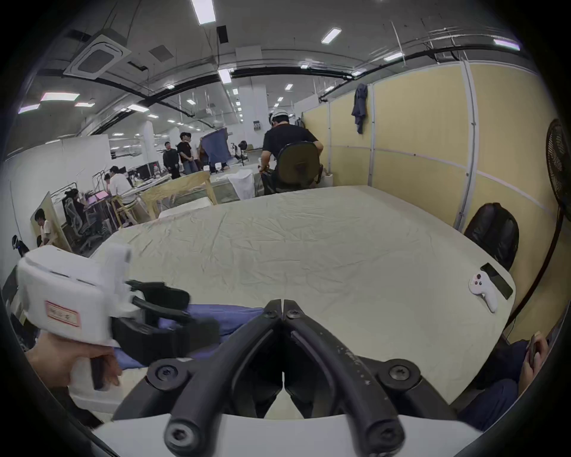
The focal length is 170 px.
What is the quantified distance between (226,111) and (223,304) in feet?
27.050

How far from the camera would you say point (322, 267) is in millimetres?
436

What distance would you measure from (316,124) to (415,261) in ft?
8.855

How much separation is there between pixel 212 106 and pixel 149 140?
3272 mm

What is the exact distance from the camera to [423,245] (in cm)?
44.2

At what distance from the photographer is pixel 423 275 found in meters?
0.338

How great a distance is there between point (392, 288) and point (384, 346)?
0.494 ft

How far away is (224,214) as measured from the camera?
2.812ft

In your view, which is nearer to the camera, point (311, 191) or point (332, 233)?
point (332, 233)

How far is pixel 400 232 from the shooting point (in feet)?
1.736

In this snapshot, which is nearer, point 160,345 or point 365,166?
point 160,345

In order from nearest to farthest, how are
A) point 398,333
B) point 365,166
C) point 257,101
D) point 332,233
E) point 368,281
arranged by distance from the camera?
point 398,333
point 368,281
point 332,233
point 365,166
point 257,101

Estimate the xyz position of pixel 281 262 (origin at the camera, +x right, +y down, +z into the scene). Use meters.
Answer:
(-0.013, 0.096, 0.473)

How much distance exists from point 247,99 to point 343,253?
22.267 ft

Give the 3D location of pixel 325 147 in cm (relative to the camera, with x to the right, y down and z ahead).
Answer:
(60.2, -124.0, 233.5)

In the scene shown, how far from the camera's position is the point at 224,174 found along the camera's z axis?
7.256 ft

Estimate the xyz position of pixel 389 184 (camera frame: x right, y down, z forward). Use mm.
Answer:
(897, -385, 1250)

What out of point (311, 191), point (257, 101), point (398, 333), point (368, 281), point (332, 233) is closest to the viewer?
point (398, 333)

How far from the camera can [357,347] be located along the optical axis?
0.234 metres

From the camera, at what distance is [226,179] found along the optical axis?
1.874m

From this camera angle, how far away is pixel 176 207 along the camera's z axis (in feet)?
4.141

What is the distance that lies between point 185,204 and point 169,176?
0.770 meters

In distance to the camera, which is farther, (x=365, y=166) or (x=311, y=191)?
(x=365, y=166)
